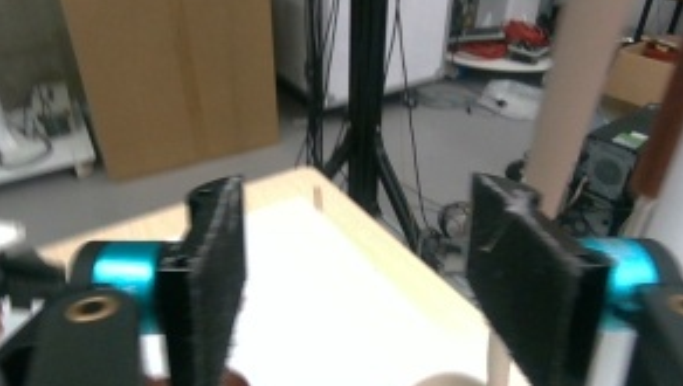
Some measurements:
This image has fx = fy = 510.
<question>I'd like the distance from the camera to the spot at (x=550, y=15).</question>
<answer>Close to 10.3 ft.</answer>
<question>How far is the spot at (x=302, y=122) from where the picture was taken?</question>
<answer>Maybe 7.9 ft.</answer>
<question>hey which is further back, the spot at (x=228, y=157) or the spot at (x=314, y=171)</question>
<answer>The spot at (x=228, y=157) is farther.</answer>
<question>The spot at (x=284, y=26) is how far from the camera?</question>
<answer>Somewhere near 7.7 ft.</answer>
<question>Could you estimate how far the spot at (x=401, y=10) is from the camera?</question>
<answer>7.7 ft.</answer>
